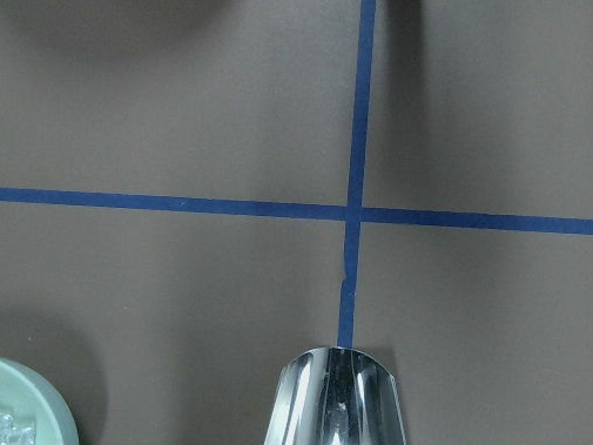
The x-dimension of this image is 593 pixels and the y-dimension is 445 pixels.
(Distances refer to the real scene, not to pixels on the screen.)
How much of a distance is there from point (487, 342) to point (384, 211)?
10.8 cm

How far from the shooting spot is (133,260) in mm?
381

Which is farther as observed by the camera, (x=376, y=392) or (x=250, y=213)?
(x=250, y=213)

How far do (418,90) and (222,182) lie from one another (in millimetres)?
149

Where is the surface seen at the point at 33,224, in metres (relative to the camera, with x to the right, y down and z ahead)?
(-0.189, 0.002, 0.392)

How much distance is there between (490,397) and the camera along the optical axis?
34.4cm

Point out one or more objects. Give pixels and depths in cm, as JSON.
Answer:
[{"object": "metal scoop", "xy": [334, 444], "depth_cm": 32.7}]

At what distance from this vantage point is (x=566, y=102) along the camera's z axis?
1.185 ft

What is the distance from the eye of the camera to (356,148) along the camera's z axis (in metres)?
0.373

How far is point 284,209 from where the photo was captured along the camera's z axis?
37.3 centimetres

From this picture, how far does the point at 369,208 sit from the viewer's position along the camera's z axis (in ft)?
1.206

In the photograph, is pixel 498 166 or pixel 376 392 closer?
pixel 376 392

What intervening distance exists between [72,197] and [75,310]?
0.264ft

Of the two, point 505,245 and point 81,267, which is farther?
point 81,267

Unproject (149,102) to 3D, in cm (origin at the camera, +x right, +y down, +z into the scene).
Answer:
(-10.5, -8.6, 39.3)

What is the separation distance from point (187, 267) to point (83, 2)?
212mm

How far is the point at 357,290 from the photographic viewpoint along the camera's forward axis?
0.362 m

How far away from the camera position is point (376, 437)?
12.95 inches
